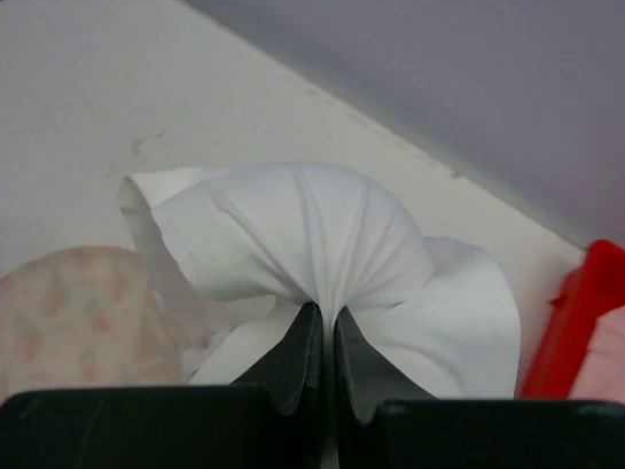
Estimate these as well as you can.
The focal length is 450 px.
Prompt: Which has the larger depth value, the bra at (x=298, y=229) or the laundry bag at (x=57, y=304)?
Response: The laundry bag.

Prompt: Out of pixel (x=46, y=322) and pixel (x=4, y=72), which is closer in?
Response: Pixel (x=46, y=322).

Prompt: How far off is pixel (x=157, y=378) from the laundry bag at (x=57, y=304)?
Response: 0.132 meters.

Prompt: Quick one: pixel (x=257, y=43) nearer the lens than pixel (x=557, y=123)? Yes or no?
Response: No.

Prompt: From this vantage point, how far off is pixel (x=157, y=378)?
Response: 0.424 meters.

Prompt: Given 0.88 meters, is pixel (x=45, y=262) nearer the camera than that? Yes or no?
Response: Yes.

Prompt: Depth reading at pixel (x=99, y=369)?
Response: 0.428 meters.

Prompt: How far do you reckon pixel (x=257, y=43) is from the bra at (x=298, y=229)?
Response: 0.567 meters.

